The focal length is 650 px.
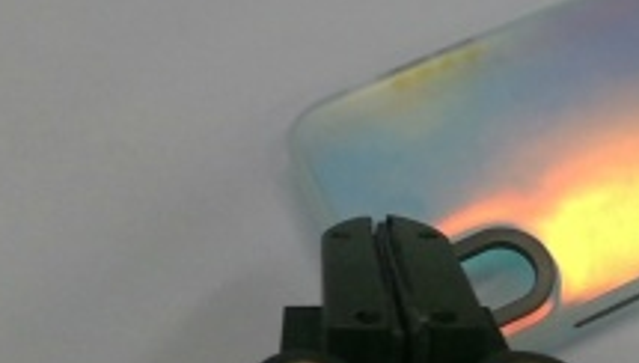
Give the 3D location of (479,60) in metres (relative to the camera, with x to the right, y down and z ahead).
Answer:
(0.042, -0.031, 0.171)

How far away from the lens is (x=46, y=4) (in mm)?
217

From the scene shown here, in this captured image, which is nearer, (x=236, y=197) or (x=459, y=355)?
(x=459, y=355)

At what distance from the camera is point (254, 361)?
133 millimetres

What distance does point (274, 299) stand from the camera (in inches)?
5.53

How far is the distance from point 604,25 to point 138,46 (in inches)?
5.15

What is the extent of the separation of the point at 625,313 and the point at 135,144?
12.5cm

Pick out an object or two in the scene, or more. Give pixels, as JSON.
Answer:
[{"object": "dark ring", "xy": [503, 275]}]

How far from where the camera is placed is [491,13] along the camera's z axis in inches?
7.13

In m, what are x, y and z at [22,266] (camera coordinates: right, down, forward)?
(-0.073, 0.021, 0.157)

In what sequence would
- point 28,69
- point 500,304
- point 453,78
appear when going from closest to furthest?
point 500,304 → point 453,78 → point 28,69

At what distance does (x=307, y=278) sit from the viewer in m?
0.142

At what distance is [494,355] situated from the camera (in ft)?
0.241

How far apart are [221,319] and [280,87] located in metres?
0.068

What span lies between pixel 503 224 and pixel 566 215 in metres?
0.014

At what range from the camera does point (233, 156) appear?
0.166 m

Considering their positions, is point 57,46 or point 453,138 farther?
point 57,46

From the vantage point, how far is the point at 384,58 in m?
0.178
